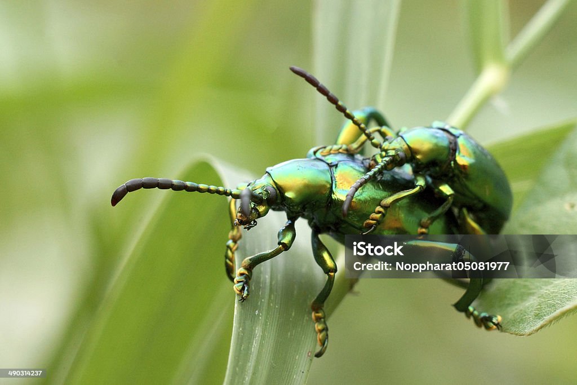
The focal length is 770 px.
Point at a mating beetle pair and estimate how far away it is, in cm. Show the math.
Position in the image: (368, 197)
Endpoints: (111, 202), (509, 188)
Span in pixels = √((509 − 111)² + (202 − 188)²) = 398 px
True span ≈ 3.0 cm
Depth = focal length × true span ÷ span in pixels = 770 × 3.0 ÷ 398 = 5.8 cm
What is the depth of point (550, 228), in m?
0.06
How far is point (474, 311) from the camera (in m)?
0.06
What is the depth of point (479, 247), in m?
0.06
